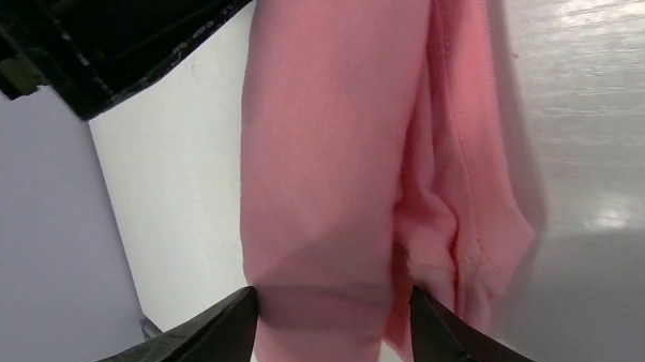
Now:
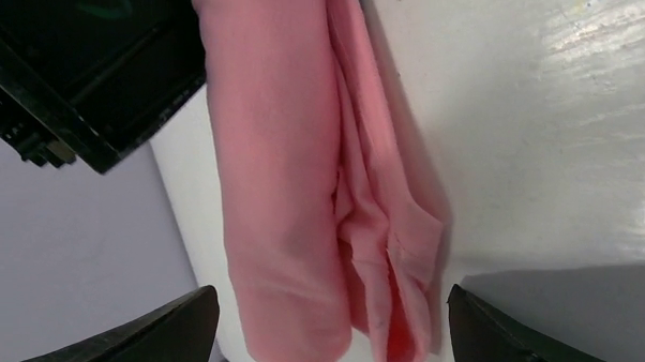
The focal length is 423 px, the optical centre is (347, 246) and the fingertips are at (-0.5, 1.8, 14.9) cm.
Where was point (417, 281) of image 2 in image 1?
[490, 291]
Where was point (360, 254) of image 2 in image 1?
[424, 257]
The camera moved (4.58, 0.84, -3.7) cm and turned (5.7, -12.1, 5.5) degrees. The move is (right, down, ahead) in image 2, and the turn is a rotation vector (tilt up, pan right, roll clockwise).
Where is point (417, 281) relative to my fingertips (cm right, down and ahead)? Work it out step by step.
In image 1: (490, 291)
Lens distortion: small
Corrected for the turn = (490, 291) rotated by (-5.7, 12.1, -5.5) degrees = (609, 321)
Disparity in x = 609 - 417 = 192 px
Pixels from centre = 609 - 347 = 262 px
Depth = (focal length * move right - pixels from centre * move ahead) / disparity = (423 * 4.58 - 262 * (-3.7)) / 192 = (1937.34 - (-969.4)) / 192 = 2906.74 / 192 = 15.1 cm
Right of the camera = (x - centre x) * depth / focal length = (417 - 347) * 15.1 / 423 = 2.5 cm
Down from the camera = (y - centre y) * depth / focal length = (281 - 246) * 15.1 / 423 = 1.2 cm
Offset = (right, down, depth) - fingertips = (2.5, 1.2, 15.1) - (-0.5, 1.8, 14.9) = (3.0, -0.6, 0.2) cm
Between the fingers? maybe
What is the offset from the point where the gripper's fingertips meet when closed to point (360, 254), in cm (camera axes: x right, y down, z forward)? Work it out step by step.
In image 1: (424, 257)
Lens distortion: small
Corrected for the turn = (424, 257) rotated by (-5.7, 12.1, -5.5) degrees = (525, 289)
Disparity in x = 525 - 360 = 165 px
Pixels from centre = 525 - 347 = 178 px
Depth = (focal length * move right - pixels from centre * move ahead) / disparity = (423 * 4.58 - 178 * (-3.7)) / 165 = (1937.34 - (-658.6)) / 165 = 2595.94 / 165 = 15.7 cm
Right of the camera = (x - centre x) * depth / focal length = (360 - 347) * 15.7 / 423 = 0.5 cm
Down from the camera = (y - centre y) * depth / focal length = (254 - 246) * 15.7 / 423 = 0.3 cm
Offset = (right, down, depth) - fingertips = (0.5, 0.3, 15.7) - (-0.5, 1.8, 14.9) = (1.0, -1.5, 0.8) cm
Between the fingers? no
